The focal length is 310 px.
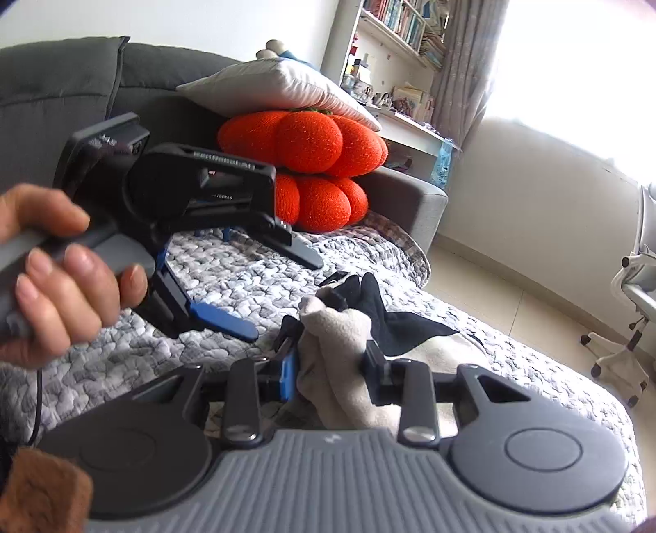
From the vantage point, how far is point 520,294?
1.72 meters

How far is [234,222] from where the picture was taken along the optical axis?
0.17 meters

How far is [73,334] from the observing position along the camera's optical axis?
10.1cm

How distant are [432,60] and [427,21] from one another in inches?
11.44

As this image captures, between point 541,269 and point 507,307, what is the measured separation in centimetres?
52.2

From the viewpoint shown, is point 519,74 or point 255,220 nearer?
point 255,220

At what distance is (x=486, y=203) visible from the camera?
187.1 cm

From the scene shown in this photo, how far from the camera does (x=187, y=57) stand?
2.124ft

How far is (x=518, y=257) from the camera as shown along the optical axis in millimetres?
1804

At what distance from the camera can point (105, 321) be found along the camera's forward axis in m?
0.12

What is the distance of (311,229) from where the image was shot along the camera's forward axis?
1.868 feet

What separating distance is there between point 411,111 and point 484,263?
1147 mm

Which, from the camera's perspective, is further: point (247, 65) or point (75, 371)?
point (247, 65)

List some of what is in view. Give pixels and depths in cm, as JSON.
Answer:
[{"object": "pale pillow", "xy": [279, 88], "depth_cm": 47.0}]

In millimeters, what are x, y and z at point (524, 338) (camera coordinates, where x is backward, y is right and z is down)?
(-1251, 957, 324)

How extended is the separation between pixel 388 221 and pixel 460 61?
1.72m

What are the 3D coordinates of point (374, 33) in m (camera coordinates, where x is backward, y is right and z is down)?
(-1.297, 0.252, -1.327)

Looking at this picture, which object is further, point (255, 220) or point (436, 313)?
point (436, 313)
